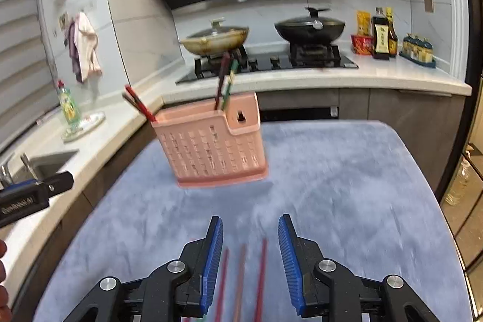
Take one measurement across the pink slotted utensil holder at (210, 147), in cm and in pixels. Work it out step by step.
Actual span ~ 16.1 cm
Edge pixels: (202, 101), (216, 185)
Span in the image = sqrt((216 - 202)**2 + (185 - 101)**2) = 85 px
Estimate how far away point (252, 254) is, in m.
0.301
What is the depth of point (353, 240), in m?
0.284
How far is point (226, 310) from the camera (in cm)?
23.9
